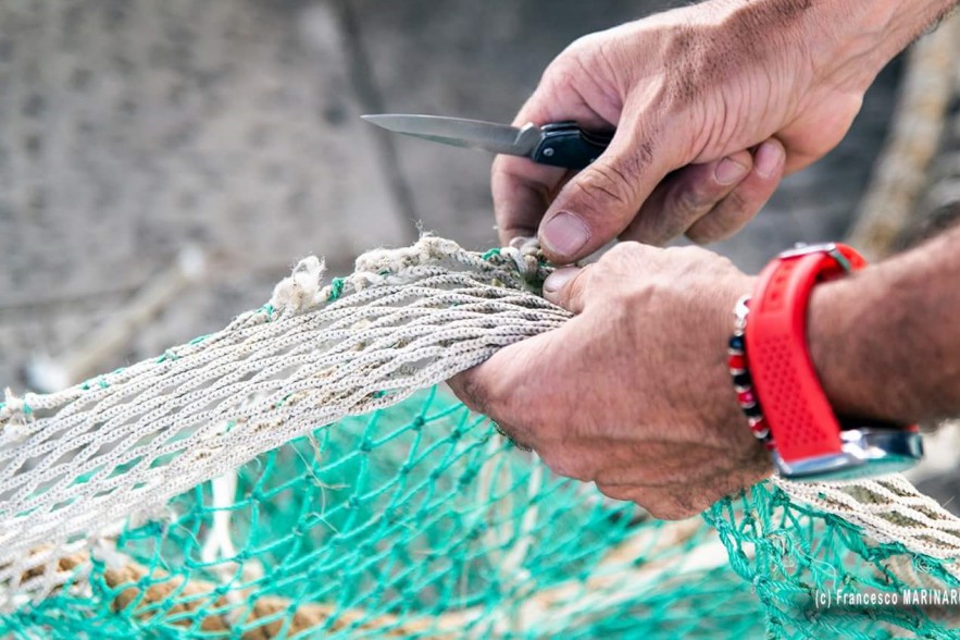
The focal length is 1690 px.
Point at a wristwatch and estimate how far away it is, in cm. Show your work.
Location: (796, 377)
Edge pixels: (765, 268), (839, 477)
Apparent size = √((839 − 765)² + (477 − 268)²) = 222 px
True size ≈ 6.6 cm
Depth = focal length × true size / apparent size = 1690 × 6.6 / 222 = 50.2 cm
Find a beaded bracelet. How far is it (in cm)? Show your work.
Location: (746, 377)
Edge pixels: (736, 303), (768, 450)
Apparent size = √((768 − 736)² + (450 − 303)²) = 150 px
True size ≈ 4.6 cm
Depth = focal length × true size / apparent size = 1690 × 4.6 / 150 = 51.8 cm
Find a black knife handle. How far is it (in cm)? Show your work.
Location: (569, 145)
Edge pixels: (536, 147), (610, 142)
Apparent size = √((610 − 536)² + (147 − 142)²) = 74 px
True size ≈ 3.0 cm
Depth = focal length × true size / apparent size = 1690 × 3.0 / 74 = 68.5 cm
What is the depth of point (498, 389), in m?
0.571
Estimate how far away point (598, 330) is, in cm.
55.3
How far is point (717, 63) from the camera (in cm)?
66.8
